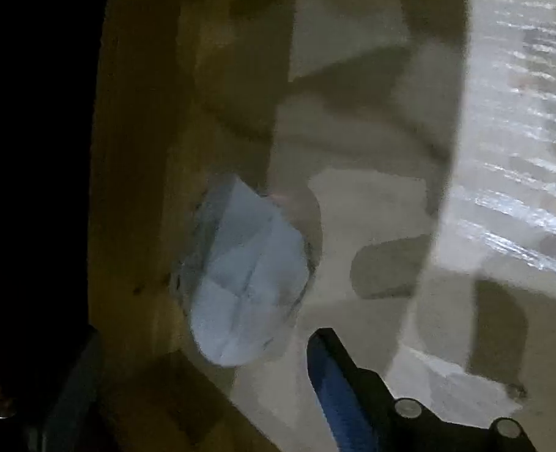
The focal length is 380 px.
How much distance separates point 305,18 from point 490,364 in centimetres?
14.1

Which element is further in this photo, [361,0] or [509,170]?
[361,0]

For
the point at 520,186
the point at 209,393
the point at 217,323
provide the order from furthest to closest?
the point at 209,393 > the point at 217,323 > the point at 520,186

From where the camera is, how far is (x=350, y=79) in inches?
5.01

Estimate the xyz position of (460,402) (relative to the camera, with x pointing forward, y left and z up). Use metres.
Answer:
(0.105, -0.063, -0.057)

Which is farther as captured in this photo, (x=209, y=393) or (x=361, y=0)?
(x=209, y=393)

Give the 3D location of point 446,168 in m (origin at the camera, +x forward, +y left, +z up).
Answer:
(0.107, -0.052, 0.017)

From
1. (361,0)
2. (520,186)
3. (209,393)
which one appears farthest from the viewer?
(209,393)

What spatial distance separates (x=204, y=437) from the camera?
0.208m

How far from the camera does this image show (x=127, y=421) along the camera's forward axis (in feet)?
0.681

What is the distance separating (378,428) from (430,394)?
0.053 meters

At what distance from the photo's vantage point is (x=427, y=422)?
7.4cm

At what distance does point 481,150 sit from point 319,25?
7.7 centimetres

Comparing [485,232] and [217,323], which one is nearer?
[485,232]

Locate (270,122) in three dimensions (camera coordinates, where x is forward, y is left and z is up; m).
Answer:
(0.158, 0.002, 0.045)

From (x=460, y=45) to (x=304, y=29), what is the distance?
0.065 metres

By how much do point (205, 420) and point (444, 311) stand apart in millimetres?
170

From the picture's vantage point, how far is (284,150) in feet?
0.507

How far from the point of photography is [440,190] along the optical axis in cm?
10.9

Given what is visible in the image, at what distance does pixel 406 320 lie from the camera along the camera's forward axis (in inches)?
4.76

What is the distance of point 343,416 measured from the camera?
0.285ft

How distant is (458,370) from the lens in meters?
0.107

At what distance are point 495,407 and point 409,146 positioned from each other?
88 mm
